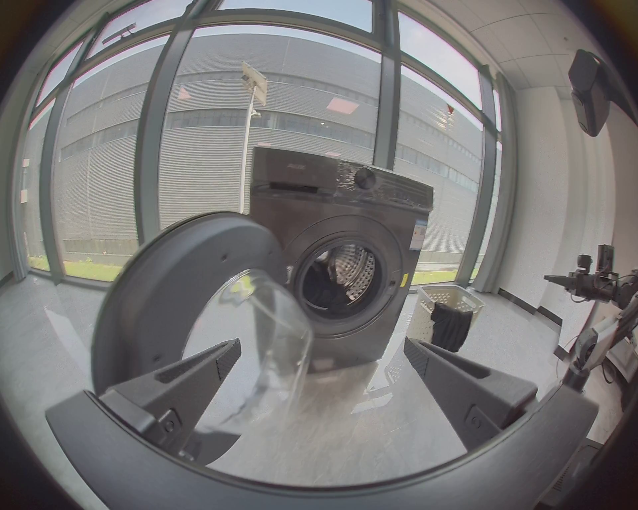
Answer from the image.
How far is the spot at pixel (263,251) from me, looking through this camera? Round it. 11 inches
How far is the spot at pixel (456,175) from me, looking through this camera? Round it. 50 inches
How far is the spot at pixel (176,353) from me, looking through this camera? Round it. 5 inches
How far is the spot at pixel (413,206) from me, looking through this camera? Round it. 20 inches
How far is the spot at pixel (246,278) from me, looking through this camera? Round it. 10 inches
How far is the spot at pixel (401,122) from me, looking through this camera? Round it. 38 inches
